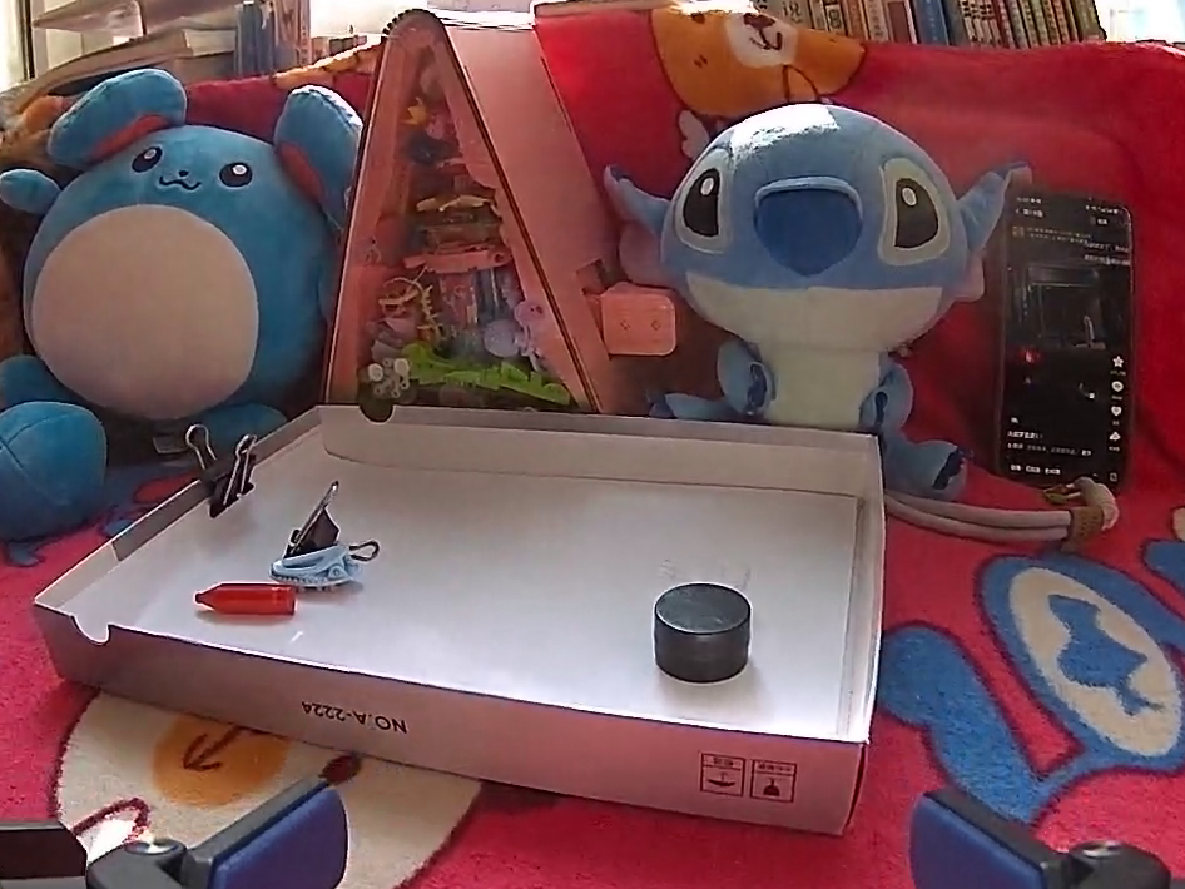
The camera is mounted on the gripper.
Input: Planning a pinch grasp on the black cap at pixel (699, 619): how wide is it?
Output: 3.2 cm
